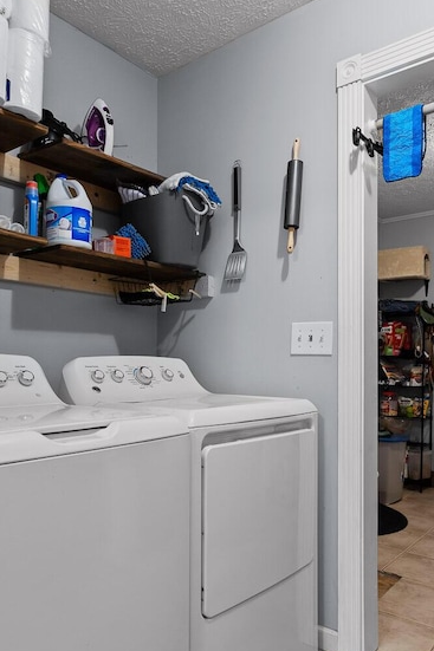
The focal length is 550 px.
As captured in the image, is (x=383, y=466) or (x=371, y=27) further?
(x=383, y=466)

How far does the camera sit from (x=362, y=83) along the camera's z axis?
2034mm

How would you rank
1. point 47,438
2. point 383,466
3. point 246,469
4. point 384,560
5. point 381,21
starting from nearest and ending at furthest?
point 47,438, point 246,469, point 381,21, point 384,560, point 383,466

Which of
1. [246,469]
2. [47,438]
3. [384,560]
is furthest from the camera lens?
[384,560]

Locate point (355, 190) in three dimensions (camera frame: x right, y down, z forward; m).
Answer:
(0.48, -0.46, 2.00)

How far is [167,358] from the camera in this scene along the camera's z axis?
2.29 meters

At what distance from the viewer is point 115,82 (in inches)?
97.2

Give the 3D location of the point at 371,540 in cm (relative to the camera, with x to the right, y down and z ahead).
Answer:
(56, 79, 195)

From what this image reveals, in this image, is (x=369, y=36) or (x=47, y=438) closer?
(x=47, y=438)

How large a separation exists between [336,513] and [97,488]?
3.86 ft

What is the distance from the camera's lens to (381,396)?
16.0ft

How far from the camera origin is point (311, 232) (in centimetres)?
213

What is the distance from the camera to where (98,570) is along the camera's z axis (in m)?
1.05

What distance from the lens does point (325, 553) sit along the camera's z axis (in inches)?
77.6

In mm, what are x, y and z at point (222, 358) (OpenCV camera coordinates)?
(22, 150, 2344)

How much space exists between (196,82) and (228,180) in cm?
50

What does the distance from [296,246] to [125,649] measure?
1.54 metres

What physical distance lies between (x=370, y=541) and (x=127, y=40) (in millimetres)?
2224

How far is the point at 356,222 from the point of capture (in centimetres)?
199

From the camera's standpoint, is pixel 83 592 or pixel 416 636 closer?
pixel 83 592

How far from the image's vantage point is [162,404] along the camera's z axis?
1.68 metres

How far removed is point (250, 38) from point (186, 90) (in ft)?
1.16

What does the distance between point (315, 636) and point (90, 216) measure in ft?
5.46
